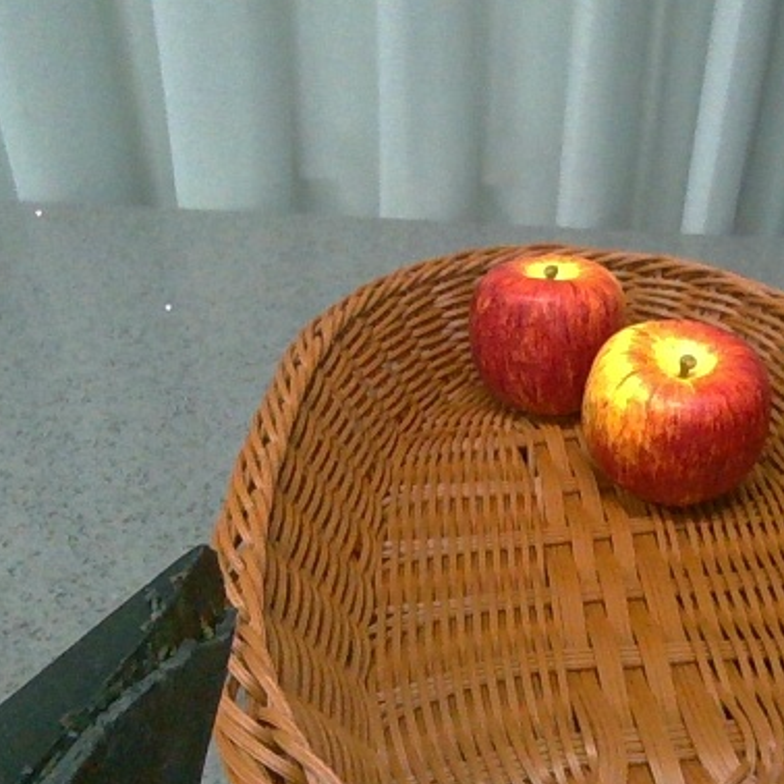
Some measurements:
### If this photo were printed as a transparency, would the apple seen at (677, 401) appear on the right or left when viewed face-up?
Right

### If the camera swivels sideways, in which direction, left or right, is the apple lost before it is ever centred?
Left

